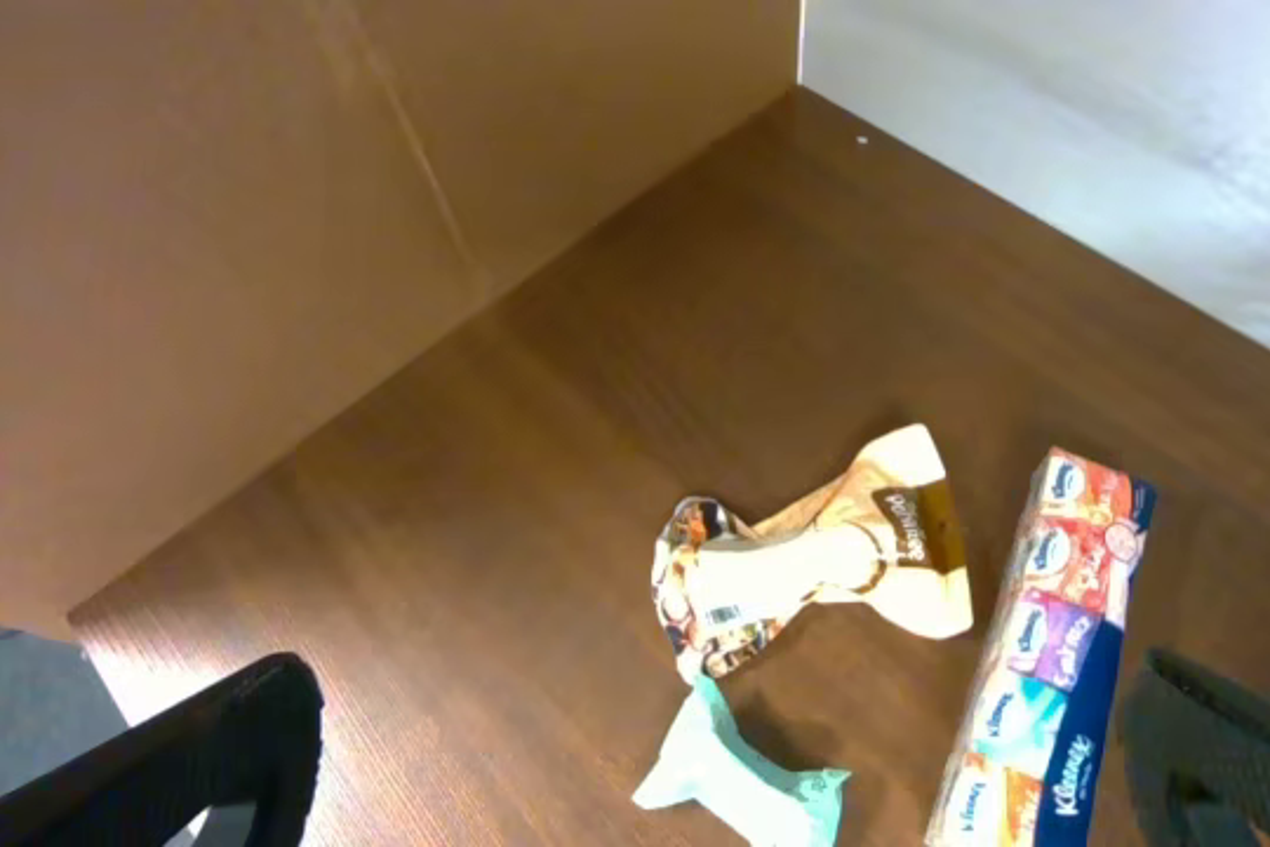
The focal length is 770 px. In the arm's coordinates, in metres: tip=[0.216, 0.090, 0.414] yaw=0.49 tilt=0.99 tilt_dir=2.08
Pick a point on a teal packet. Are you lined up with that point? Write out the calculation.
Teal packet: at (777, 803)
Where the gripper would land if lowered straight down: (759, 840)
Offset right in the image: about 0.009 m
Offset up in the image: about 0.018 m
Image right, in the arm's axes = (cos(yaw), sin(yaw)) = (cos(0.49), sin(0.49)) = (0.882, 0.471)
Image up, in the arm's axes = (-sin(yaw), cos(yaw)) = (-0.471, 0.882)
Move = offset right * image right + offset up * image up = 0.009 * (0.882, 0.471) + 0.018 * (-0.471, 0.882) = (-0.001, 0.020) m
New position = tip + move = (0.216, 0.090) + (-0.001, 0.020) = (0.215, 0.110) m
Distance to move = sqrt((-0.001)^2 + 0.020^2) = 0.02002 m
Lined up (within 0.02 m)? 0.02002 >= 0.02, so no
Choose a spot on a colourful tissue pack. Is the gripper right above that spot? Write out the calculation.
Colourful tissue pack: at (1026, 756)
Where the gripper would land if lowered straight down: (759, 840)
Offset right in the image: about 0.151 m
Offset up in the image: about 0.042 m
Image right, in the arm's axes = (cos(yaw), sin(yaw)) = (cos(0.49), sin(0.49)) = (0.882, 0.471)
Image up, in the arm's axes = (-sin(yaw), cos(yaw)) = (-0.471, 0.882)
Move = offset right * image right + offset up * image up = 0.151 * (0.882, 0.471) + 0.042 * (-0.471, 0.882) = (0.113, 0.108) m
New position = tip + move = (0.216, 0.090) + (0.113, 0.108) = (0.329, 0.198) m
Distance to move = sqrt(0.113^2 + 0.108^2) = 0.156 m
Lined up (within 0.02 m)? 0.156 >= 0.02, so no
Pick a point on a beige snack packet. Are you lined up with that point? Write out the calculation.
Beige snack packet: at (859, 544)
Where the gripper would land if lowered straight down: (759, 840)
Offset right in the image: about 0.067 m
Offset up in the image: about 0.177 m
Image right, in the arm's axes = (cos(yaw), sin(yaw)) = (cos(0.49), sin(0.49)) = (0.882, 0.471)
Image up, in the arm's axes = (-sin(yaw), cos(yaw)) = (-0.471, 0.882)
Move = offset right * image right + offset up * image up = 0.067 * (0.882, 0.471) + 0.177 * (-0.471, 0.882) = (-0.024, 0.188) m
New position = tip + move = (0.216, 0.090) + (-0.024, 0.188) = (0.192, 0.278) m
Distance to move = sqrt((-0.024)^2 + 0.188^2) = 0.190 m
Lined up (within 0.02 m)? 0.190 >= 0.02, so no
